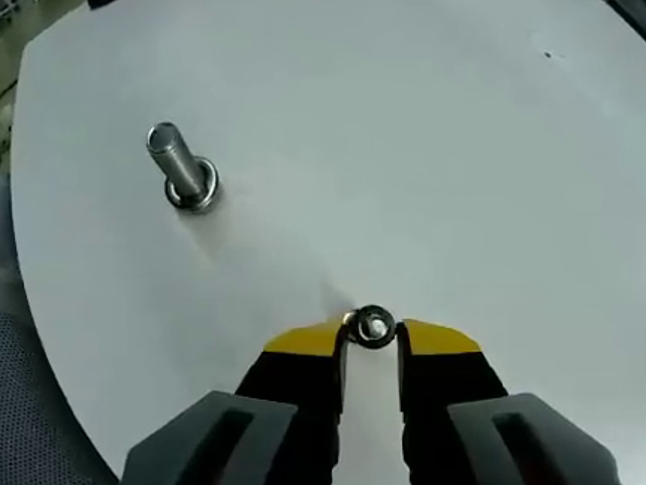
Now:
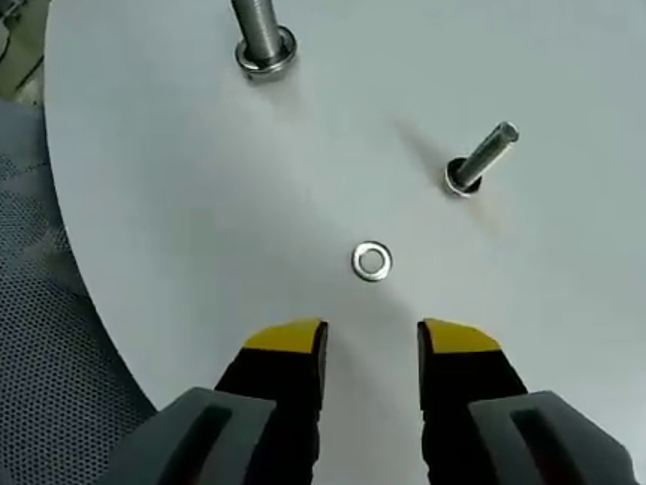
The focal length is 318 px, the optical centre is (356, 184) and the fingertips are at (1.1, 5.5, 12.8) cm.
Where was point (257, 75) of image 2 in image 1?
[185, 210]
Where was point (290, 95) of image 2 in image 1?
[217, 226]
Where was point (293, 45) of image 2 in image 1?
[217, 182]
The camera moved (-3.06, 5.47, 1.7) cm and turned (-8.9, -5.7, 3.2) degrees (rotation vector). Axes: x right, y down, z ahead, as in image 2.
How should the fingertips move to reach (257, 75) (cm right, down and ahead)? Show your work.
In image 1: (185, 210)
Lens distortion: too large to triangulate
Depth by eye ≈ 16.6 cm
Right of the camera ≈ -5.6 cm
Down from the camera ≈ -6.2 cm
Offset = (right, down, depth) − fingertips = (-5.6, -6.2, 16.6) − (1.1, 5.5, 12.8) = (-6.7, -11.7, 3.8) cm
Would closing now pinch that exact spot? no
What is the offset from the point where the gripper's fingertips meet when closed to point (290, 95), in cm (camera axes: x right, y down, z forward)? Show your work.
In image 1: (217, 226)
Lens distortion: too large to triangulate
Depth by eye ≈ 17.6 cm
Right of the camera ≈ -3.8 cm
Down from the camera ≈ -5.2 cm
Offset = (right, down, depth) − fingertips = (-3.8, -5.2, 17.6) − (1.1, 5.5, 12.8) = (-4.9, -10.7, 4.8) cm
Would closing now pinch that exact spot? no
